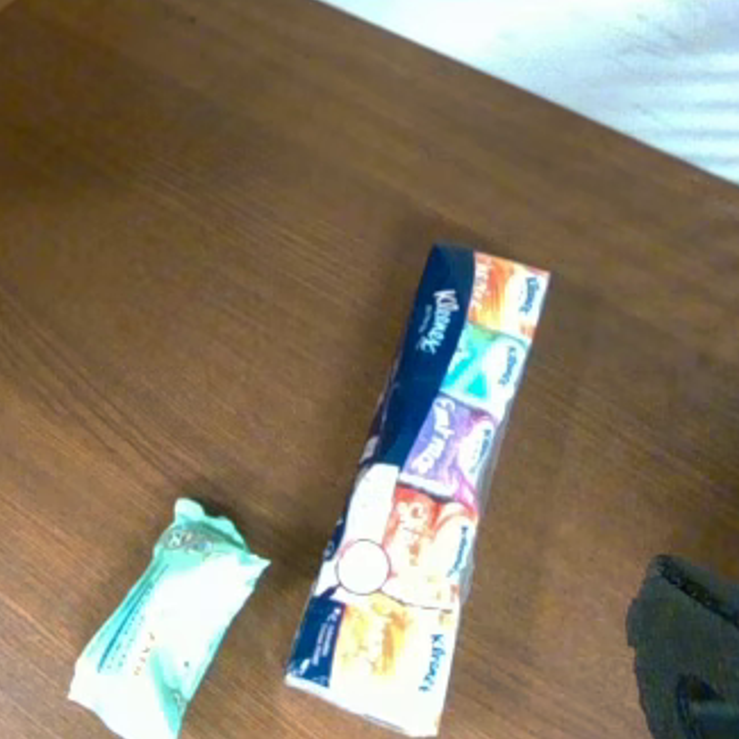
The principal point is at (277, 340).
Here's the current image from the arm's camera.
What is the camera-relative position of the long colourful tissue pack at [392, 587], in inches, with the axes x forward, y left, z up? (14.2, -2.2, -4.7)
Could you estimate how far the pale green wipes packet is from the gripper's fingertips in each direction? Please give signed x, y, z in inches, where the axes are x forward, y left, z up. (10.9, 2.5, -4.9)
